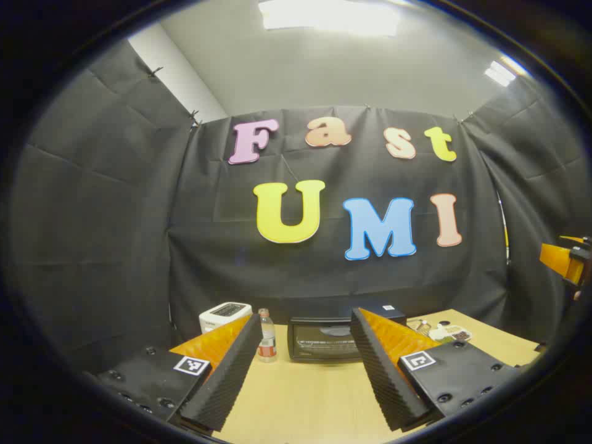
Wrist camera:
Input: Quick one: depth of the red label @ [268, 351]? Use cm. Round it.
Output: 50 centimeters.
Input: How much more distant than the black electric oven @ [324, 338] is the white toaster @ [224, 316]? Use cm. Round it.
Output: 9 centimeters.
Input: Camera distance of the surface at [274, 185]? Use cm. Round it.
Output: 97 centimeters.
